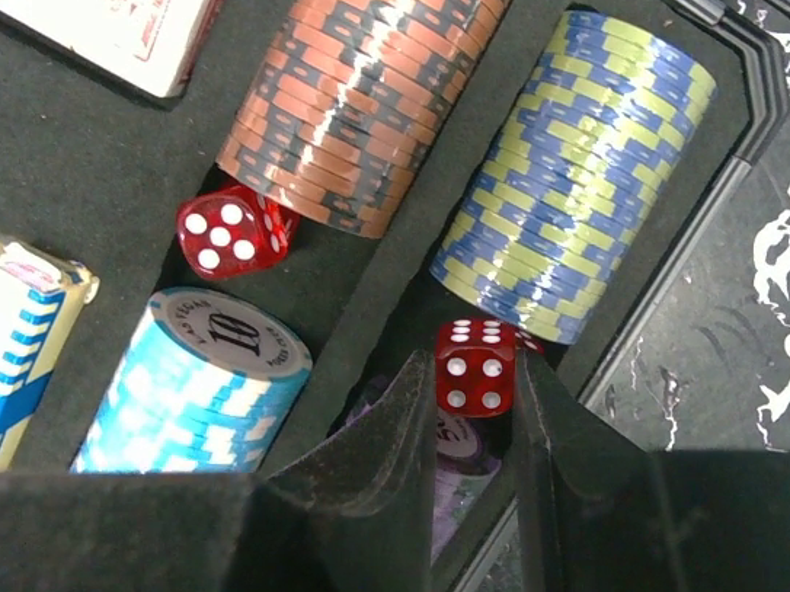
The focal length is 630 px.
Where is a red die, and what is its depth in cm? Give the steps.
Pixel: (475, 346)
Edge pixels: (477, 319), (477, 416)
Apparent size = 416 − 319 = 97 px
Actual size ≈ 2.3 cm
Distance from the camera = focal length × actual size / apparent size = 630 × 2.3 / 97 = 14.9 cm
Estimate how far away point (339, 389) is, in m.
0.152
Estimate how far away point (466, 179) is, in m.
0.143
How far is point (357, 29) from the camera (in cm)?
11.9
